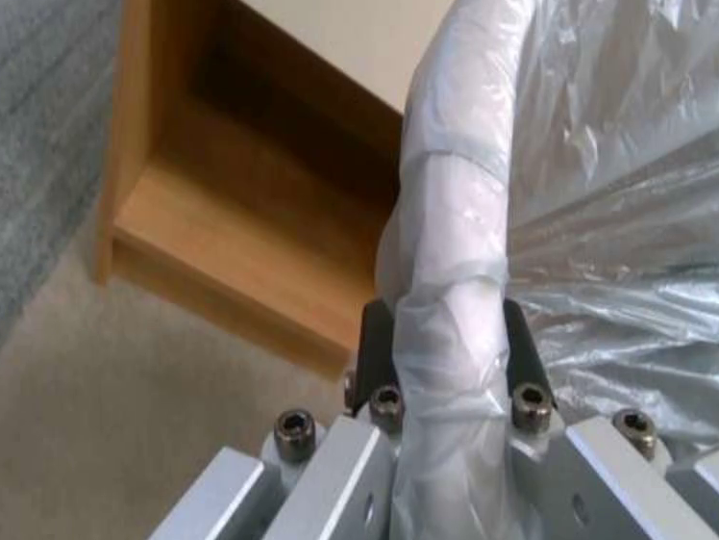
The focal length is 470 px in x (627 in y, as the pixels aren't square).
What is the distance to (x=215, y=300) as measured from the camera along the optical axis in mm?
484

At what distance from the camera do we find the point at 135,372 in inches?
17.50

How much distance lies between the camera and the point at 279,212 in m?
0.539

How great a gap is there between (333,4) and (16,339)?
1.120 ft

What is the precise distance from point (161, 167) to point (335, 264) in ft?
0.638

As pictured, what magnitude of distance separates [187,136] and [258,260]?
5.44 inches

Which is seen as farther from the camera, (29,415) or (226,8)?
(226,8)

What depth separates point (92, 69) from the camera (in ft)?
1.993

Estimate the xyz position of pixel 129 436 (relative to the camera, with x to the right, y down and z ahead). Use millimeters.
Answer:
(-198, 108, 415)

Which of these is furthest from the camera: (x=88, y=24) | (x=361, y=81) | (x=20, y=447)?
(x=88, y=24)

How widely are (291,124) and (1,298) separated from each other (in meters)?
0.346

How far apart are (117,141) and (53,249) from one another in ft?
0.489

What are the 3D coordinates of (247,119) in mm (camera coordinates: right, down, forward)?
(-138, -139, 595)

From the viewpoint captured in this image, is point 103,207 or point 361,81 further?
point 103,207

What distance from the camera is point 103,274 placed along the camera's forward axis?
18.25 inches

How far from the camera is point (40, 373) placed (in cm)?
40.8

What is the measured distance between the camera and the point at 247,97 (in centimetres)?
61.8

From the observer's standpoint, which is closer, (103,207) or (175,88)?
(103,207)

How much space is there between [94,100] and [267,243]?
26.8cm

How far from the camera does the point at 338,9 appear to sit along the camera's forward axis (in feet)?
1.003

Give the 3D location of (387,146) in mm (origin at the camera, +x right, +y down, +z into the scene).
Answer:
(44, -139, 709)

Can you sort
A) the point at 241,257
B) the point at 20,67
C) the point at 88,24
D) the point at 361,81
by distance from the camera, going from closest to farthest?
the point at 361,81
the point at 241,257
the point at 20,67
the point at 88,24

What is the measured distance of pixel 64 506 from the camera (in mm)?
370
